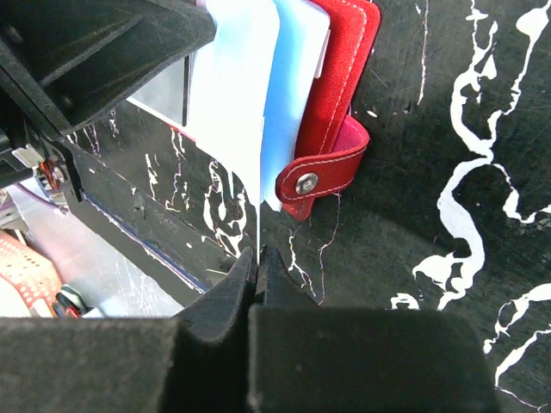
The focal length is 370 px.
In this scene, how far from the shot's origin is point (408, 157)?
145mm

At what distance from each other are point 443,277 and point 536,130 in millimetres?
72

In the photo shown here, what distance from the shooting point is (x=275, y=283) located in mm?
99

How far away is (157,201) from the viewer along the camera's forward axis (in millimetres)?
310

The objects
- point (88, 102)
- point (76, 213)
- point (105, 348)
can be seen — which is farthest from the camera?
point (76, 213)

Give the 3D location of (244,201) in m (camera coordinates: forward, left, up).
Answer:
(0.229, 0.019, 0.003)

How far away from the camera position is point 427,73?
127 millimetres

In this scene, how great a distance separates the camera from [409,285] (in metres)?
0.17

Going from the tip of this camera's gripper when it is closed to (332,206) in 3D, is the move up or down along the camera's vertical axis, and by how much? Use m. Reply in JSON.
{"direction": "up", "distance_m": 0.019}

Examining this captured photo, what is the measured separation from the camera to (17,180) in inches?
17.25

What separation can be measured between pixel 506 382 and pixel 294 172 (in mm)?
136

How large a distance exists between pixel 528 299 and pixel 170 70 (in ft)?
0.65

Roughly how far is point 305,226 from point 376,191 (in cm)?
5.2

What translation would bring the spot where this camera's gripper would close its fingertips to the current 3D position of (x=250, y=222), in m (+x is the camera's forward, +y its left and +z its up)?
(0.086, 0.010, 0.009)

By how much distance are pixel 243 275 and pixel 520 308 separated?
0.370 ft

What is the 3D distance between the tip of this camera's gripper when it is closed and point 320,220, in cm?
5.4

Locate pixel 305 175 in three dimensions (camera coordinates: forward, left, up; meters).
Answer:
(0.136, -0.011, 0.011)

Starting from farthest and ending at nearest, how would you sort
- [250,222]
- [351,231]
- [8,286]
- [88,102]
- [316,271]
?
1. [8,286]
2. [250,222]
3. [316,271]
4. [351,231]
5. [88,102]

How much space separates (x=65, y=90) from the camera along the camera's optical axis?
0.15m

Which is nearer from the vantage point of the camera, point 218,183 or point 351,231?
point 351,231

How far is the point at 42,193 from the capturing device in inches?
21.04

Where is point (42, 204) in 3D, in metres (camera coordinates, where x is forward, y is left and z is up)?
(0.574, 0.358, 0.003)

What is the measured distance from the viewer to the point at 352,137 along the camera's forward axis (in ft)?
0.50

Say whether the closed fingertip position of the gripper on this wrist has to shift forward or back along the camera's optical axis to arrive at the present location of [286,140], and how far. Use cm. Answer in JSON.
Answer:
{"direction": "forward", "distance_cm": 2.0}

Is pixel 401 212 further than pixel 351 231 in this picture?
No
